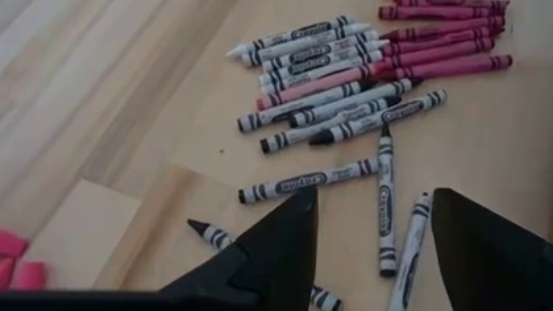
Prompt: If you were moving the grey crayon at column 361, row 169 instead, would you move it left or right, as the camera sees it, to put it dead centre?
Response: left

Prompt: Someone facing the camera is told to glance toward the grey-silver crayon at column 396, row 310. With 12 o'clock straight ahead, should they glance nearer 9 o'clock or 3 o'clock?
Response: 9 o'clock

